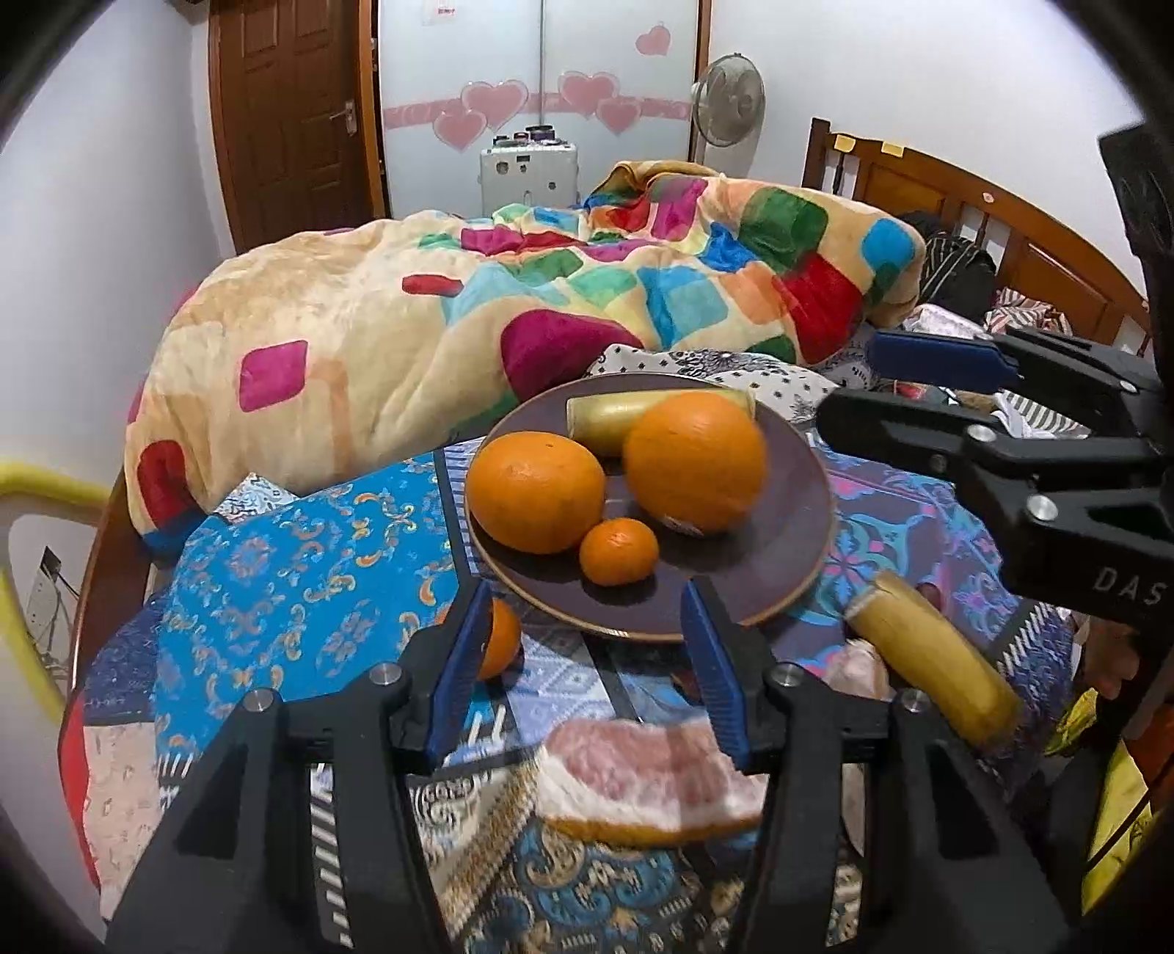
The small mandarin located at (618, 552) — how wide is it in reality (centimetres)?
approximately 3.3 centimetres
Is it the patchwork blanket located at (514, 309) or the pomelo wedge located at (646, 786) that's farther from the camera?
the patchwork blanket
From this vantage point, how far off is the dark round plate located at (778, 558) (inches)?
approximately 7.8 inches
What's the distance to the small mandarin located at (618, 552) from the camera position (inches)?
approximately 7.0 inches
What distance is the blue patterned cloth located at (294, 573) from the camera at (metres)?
approximately 0.204 metres
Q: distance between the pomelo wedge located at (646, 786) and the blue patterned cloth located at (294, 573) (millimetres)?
approximately 203 millimetres
